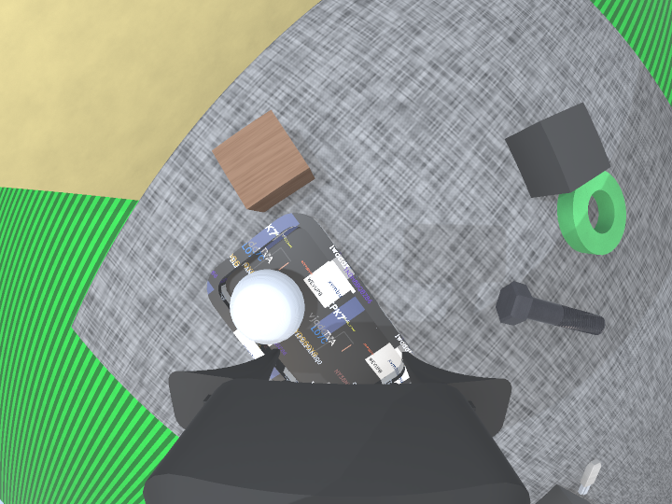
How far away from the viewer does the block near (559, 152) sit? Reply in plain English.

The block near (559, 152) is at a depth of 14.8 centimeters.

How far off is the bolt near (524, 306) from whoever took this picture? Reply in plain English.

From where the picture was taken, the bolt near (524, 306) is about 17.6 centimeters away.

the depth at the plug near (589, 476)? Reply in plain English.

Along the camera's viewing axis, the plug near (589, 476) is 20.4 centimeters out.

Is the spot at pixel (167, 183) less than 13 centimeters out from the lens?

No

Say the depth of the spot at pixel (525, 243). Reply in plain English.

The spot at pixel (525, 243) lies at roughly 19.7 centimeters from the camera.

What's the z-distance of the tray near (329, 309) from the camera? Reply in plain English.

Along the camera's viewing axis, the tray near (329, 309) is 19.9 centimeters out.

